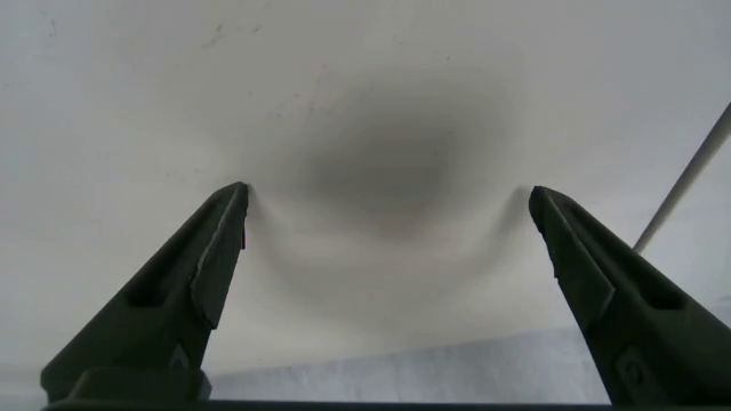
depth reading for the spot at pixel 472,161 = 5 inches.
